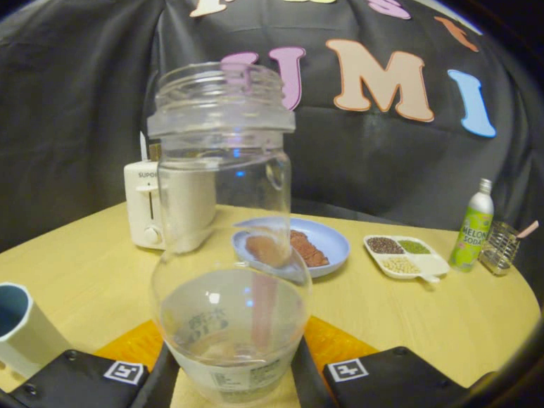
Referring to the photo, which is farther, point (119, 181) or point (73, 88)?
point (119, 181)

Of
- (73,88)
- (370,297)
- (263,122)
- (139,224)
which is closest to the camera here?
(263,122)

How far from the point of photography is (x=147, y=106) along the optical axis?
2.611 ft

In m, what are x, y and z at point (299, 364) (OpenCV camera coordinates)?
(0.016, 0.083, 0.081)

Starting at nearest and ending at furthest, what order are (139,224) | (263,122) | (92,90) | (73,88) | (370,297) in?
(263,122) → (370,297) → (139,224) → (73,88) → (92,90)

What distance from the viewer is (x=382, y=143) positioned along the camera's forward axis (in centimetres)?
63.6

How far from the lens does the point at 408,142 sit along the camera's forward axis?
607 mm

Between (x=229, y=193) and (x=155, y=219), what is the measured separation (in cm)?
32.7

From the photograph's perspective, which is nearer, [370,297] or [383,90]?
[370,297]

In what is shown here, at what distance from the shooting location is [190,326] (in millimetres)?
65

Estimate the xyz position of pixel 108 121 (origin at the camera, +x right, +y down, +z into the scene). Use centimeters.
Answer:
(-56.3, -35.6, 61.8)

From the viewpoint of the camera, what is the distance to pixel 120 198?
71.9 centimetres

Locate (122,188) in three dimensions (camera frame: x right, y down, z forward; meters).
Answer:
(-0.546, -0.078, 0.726)

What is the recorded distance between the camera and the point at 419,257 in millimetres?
342

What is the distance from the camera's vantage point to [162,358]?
71 millimetres

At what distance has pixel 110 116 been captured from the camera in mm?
624

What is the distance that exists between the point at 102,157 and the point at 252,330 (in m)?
0.826

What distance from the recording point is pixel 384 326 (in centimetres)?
20.4

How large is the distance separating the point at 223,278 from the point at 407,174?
2.403ft

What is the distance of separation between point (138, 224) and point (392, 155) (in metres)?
0.705

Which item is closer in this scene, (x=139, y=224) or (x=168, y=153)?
(x=168, y=153)

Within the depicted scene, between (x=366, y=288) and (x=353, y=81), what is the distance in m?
0.681

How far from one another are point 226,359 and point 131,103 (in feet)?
3.262
